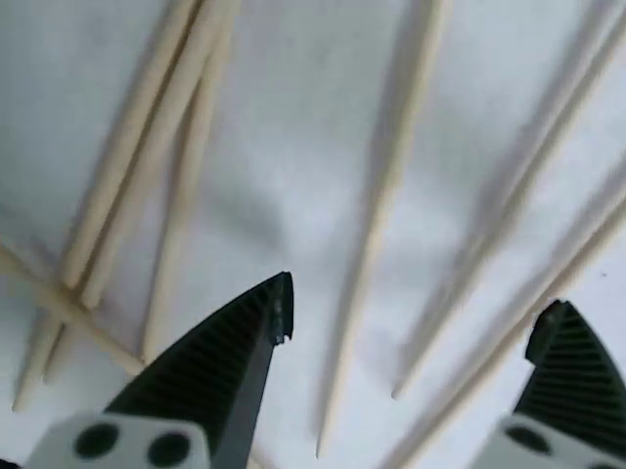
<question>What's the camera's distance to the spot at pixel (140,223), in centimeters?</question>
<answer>12.7 cm.</answer>
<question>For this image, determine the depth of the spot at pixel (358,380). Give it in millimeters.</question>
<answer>156 mm.</answer>
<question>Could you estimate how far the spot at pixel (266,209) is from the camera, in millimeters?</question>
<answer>125 mm.</answer>
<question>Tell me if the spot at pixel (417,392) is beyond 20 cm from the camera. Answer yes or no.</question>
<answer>No.</answer>
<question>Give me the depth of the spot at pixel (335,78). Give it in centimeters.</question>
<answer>10.9 cm.</answer>
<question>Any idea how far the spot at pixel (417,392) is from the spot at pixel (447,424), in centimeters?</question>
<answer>2.0 cm.</answer>
